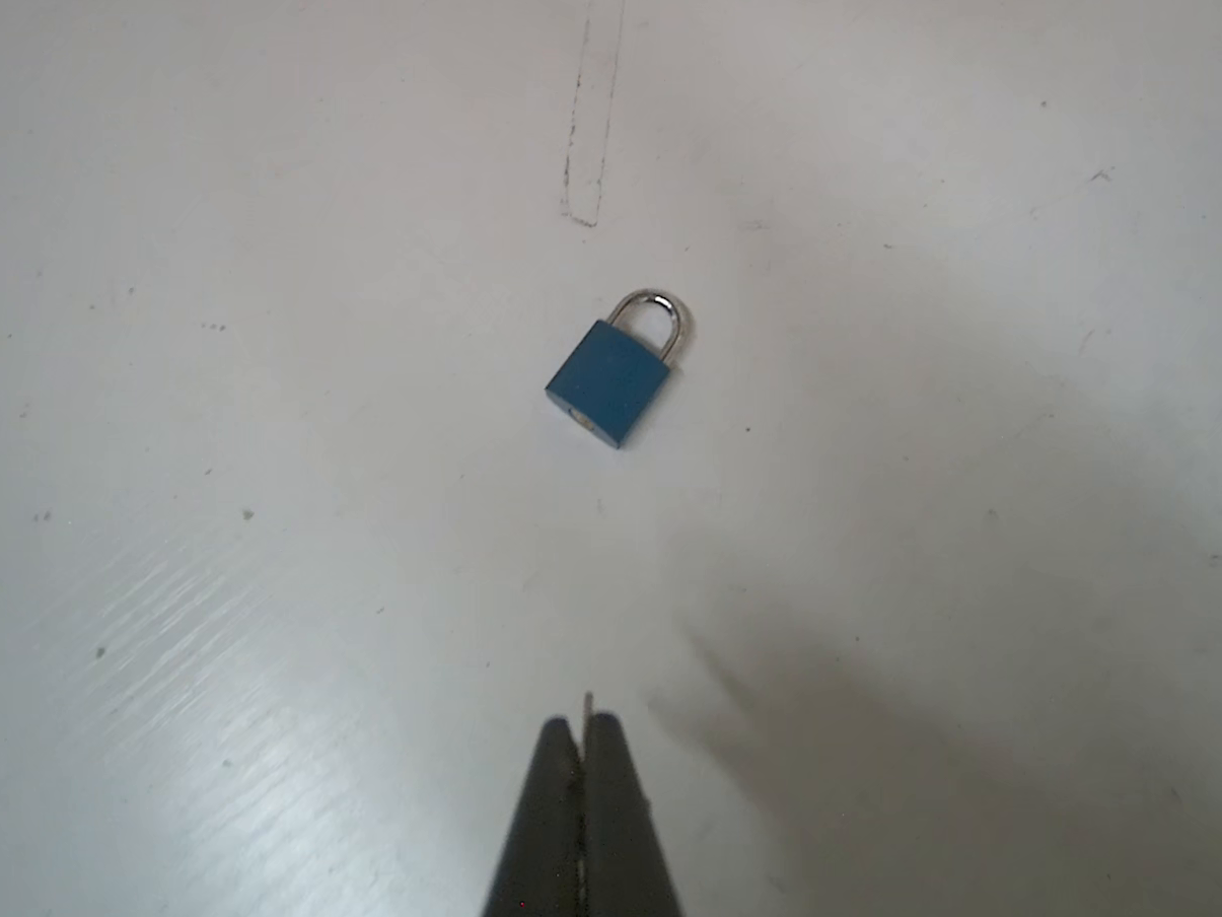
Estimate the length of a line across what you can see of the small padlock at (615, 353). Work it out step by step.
Real span ≈ 2.4 cm
Opposite edges: (587, 334), (661, 386)
Span in pixels = sqrt((661 - 587)^2 + (386 - 334)^2) = 90 px
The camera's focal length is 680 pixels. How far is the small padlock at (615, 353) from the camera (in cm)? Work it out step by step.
Depth = focal length * real span / span in pixels = 680 * 2.4 / 90 = 18.1 cm
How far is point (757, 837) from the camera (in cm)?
15.2
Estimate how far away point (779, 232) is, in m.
0.206
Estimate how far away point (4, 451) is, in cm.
18.6
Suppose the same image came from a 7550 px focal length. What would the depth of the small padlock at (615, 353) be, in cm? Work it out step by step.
Depth = focal length * real span / span in pixels = 7550 * 2.4 / 90 = 201.3 cm
